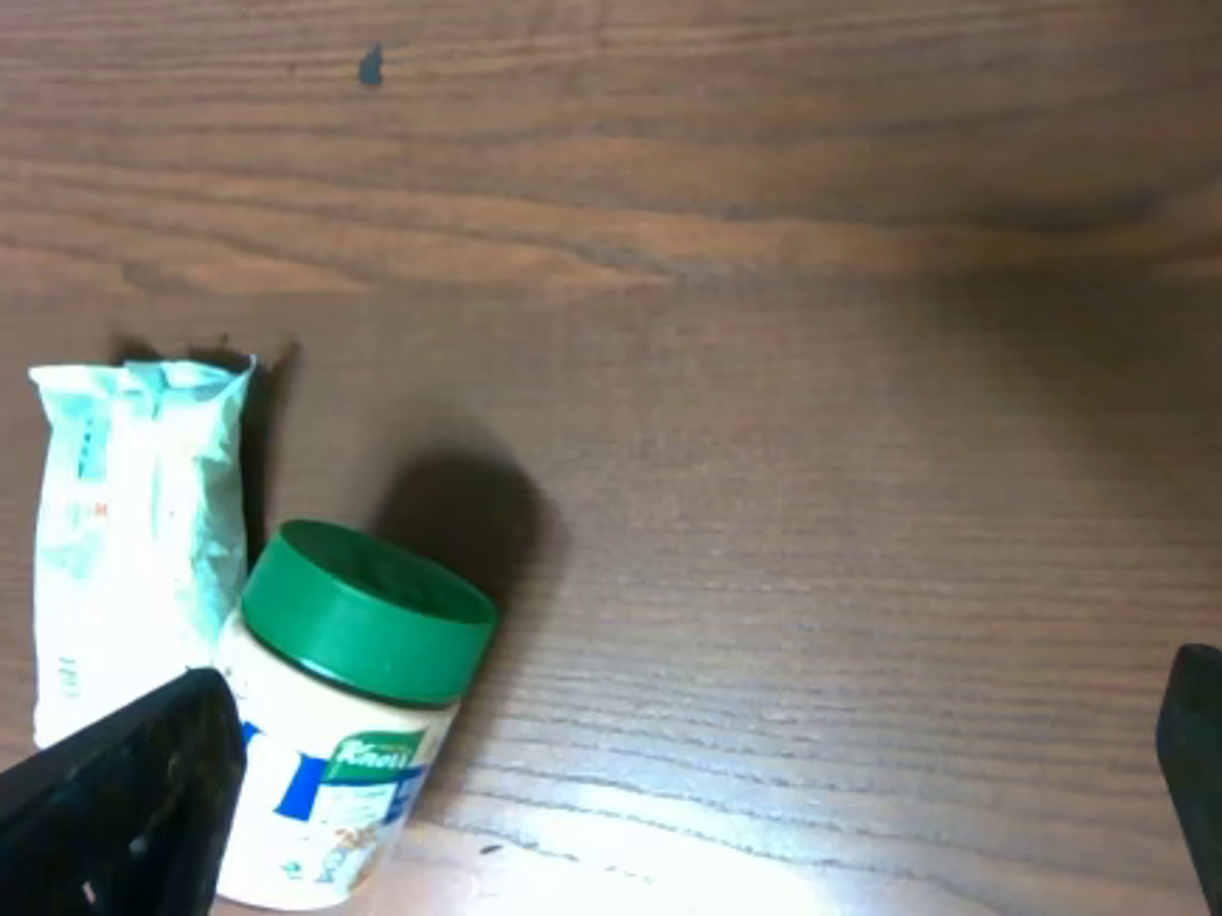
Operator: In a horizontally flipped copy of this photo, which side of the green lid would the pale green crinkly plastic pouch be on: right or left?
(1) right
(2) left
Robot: 1
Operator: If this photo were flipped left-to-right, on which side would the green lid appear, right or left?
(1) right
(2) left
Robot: 1
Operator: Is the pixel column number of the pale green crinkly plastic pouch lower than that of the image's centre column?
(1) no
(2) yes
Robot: 2
